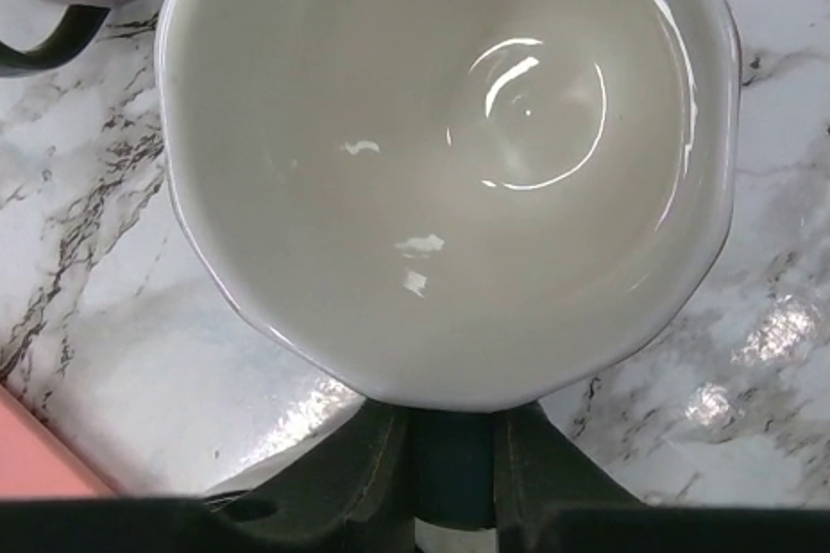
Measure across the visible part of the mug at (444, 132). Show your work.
Physical size ≈ 7.9 cm
Opposite edges: (165, 132), (736, 132)
Size in the image = 736 - 165 = 571 px
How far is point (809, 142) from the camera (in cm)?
21.5
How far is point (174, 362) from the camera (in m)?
0.226
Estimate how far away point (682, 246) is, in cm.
9.6
